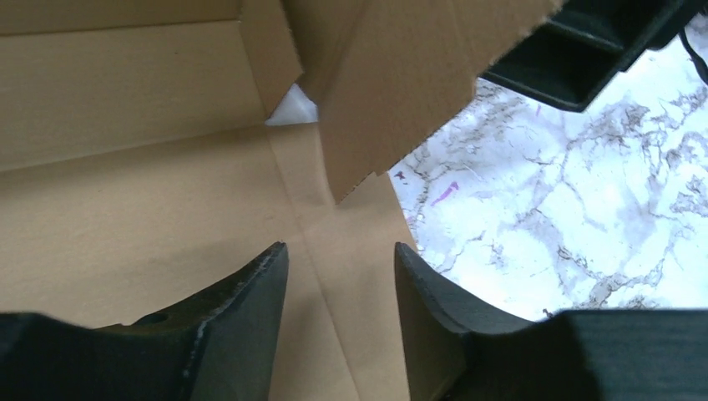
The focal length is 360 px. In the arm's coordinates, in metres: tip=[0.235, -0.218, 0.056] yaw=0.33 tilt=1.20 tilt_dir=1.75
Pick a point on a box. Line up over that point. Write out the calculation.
Box: at (155, 187)
Spot straight below the gripper: (313, 263)
Error right in the picture ~ -0.077 m
Error up in the picture ~ 0.032 m
Picture right, in the arm's axes = (cos(yaw), sin(yaw)) = (cos(0.33), sin(0.33)) = (0.946, 0.324)
Picture up, in the arm's axes = (-sin(yaw), cos(yaw)) = (-0.324, 0.946)
Move = error right * picture right + error up * picture up = -0.077 * (0.946, 0.324) + 0.032 * (-0.324, 0.946) = (-0.083, 0.005) m
Goal = tip + move = (0.235, -0.218) + (-0.083, 0.005) = (0.152, -0.213) m
Distance to move = sqrt((-0.083)**2 + 0.005**2) = 0.083 m
Lined up to begin with (within 0.02 m)? 0.083 >= 0.02, so no
